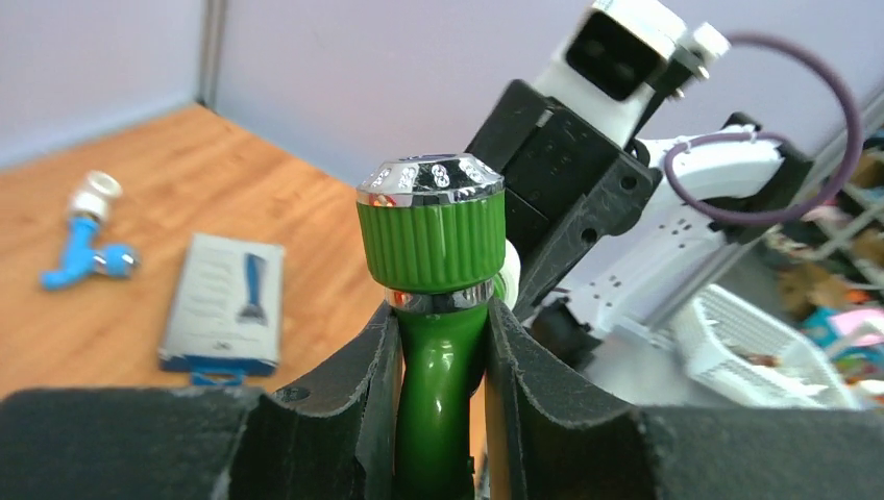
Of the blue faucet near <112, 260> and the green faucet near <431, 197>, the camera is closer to the green faucet.
